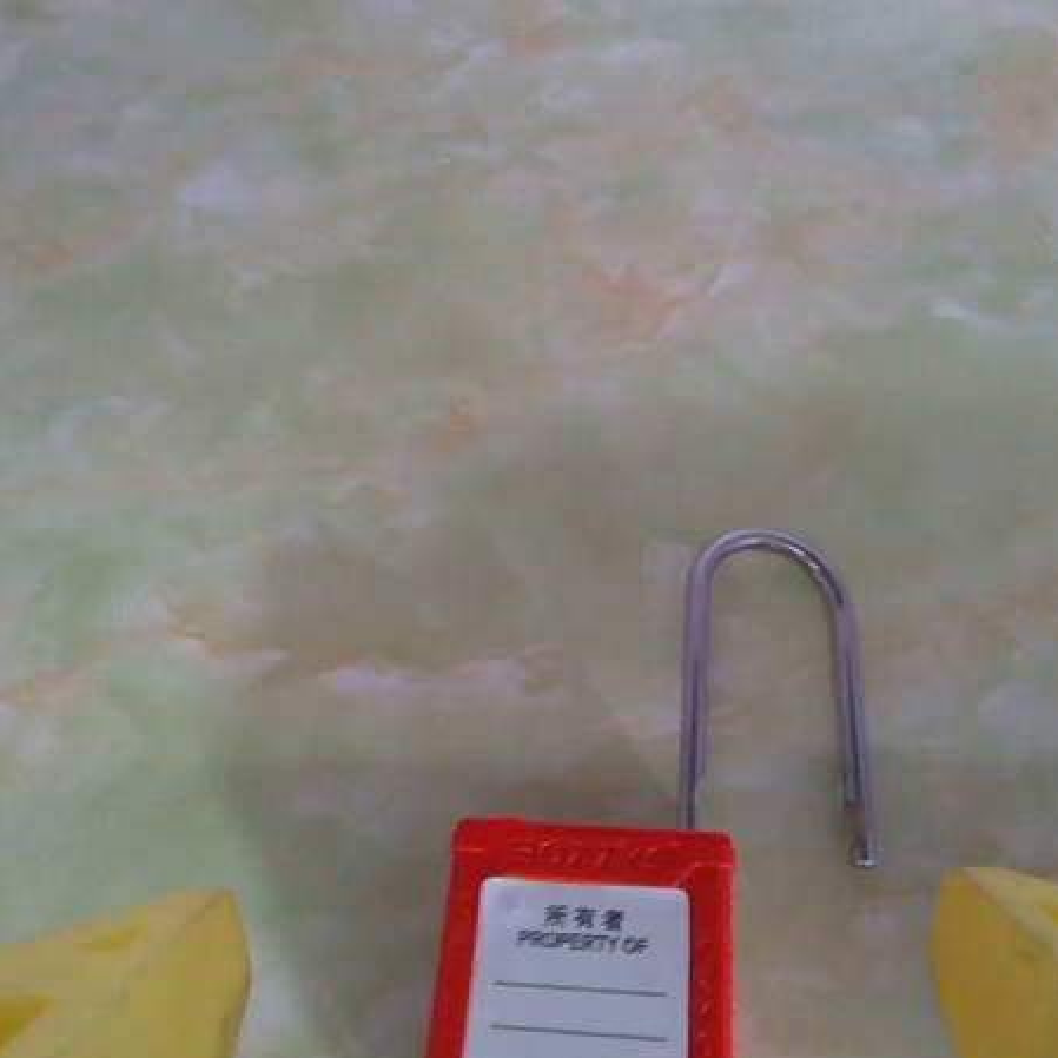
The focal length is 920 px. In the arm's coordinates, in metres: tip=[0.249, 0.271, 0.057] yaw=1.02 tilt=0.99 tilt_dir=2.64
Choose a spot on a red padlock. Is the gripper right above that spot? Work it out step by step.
Red padlock: pixel (576, 990)
Going straight down, the gripper lands at: (606, 966)
Offset right in the picture: about -0.004 m
Offset up in the picture: about -0.003 m
Picture right, in the arm's axes = (cos(yaw), sin(yaw)) = (cos(1.02), sin(1.02)) = (0.523, 0.852)
Picture up, in the arm's axes = (-sin(yaw), cos(yaw)) = (-0.852, 0.523)
Move = offset right * picture right + offset up * picture up = -0.004 * (0.523, 0.852) + (-0.003) * (-0.852, 0.523) = (0.000, -0.005) m
Goal = tip + move = (0.249, 0.271) + (0.000, -0.005) = (0.249, 0.266) m
Length of the move = sqrt(0.000^2 + (-0.005)^2) = 0.005 m
Lined up (within 0.02 m)? 0.005 < 0.02, so yes
